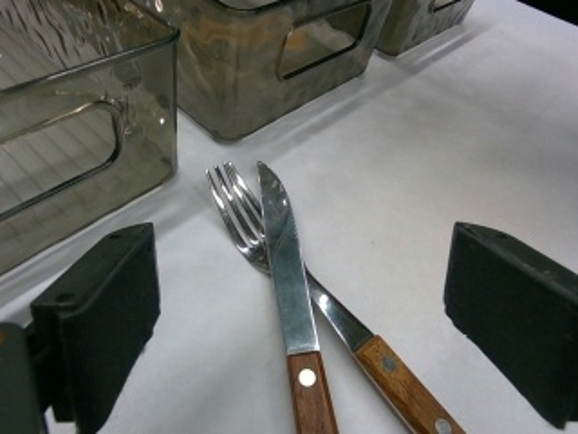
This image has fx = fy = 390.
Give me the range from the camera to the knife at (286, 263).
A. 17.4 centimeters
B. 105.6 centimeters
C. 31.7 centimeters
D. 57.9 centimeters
A.
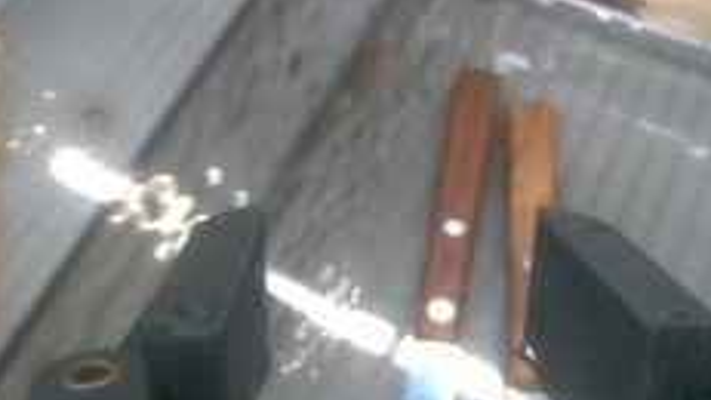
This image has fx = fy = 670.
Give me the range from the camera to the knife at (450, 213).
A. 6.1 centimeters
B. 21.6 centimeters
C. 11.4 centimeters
B.
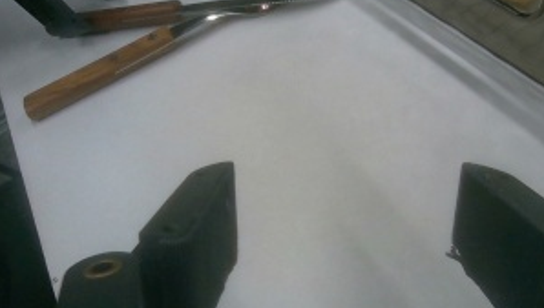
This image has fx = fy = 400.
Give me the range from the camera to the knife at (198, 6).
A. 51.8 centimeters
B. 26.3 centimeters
B.
